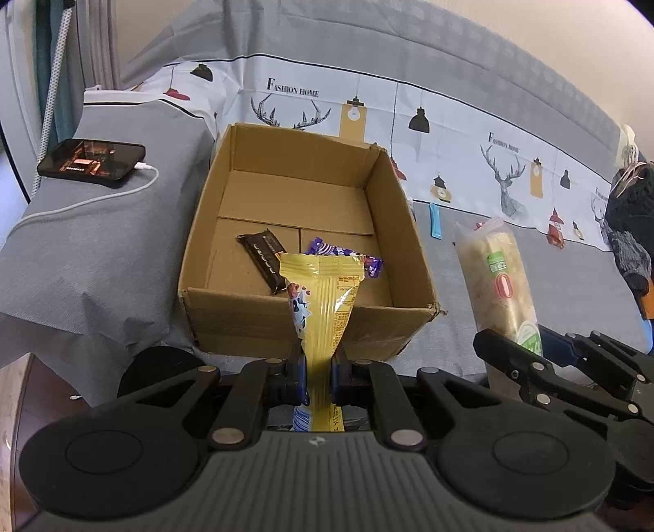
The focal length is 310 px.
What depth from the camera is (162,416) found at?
6.1 centimetres

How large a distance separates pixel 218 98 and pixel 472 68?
2.137 feet

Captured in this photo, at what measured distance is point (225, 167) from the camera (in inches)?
18.41

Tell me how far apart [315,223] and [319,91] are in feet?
1.192

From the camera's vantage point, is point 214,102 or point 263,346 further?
point 214,102

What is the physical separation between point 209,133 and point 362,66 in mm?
412

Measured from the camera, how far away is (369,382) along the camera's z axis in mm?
94

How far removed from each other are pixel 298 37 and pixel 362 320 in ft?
2.119

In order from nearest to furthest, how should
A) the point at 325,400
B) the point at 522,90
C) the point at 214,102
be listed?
the point at 325,400, the point at 214,102, the point at 522,90

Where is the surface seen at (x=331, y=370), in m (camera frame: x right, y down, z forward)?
(0.005, 0.040, 0.121)

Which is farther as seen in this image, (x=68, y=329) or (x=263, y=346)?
(x=263, y=346)

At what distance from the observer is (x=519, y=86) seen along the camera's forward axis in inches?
24.49

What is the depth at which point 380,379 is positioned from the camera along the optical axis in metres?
0.088

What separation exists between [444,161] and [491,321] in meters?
0.648

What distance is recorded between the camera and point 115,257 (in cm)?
27.2

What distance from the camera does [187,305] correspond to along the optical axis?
28.0 centimetres

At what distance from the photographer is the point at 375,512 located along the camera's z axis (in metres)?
0.038

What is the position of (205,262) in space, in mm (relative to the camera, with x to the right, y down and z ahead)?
(-152, -16, 386)

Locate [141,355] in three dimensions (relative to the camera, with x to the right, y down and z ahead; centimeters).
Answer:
(-21.9, 10.1, 31.8)

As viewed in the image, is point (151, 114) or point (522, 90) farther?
point (522, 90)

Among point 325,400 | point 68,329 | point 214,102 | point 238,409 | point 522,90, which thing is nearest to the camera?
point 238,409

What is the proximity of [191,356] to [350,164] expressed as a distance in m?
0.419

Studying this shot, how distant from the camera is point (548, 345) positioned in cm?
15.4
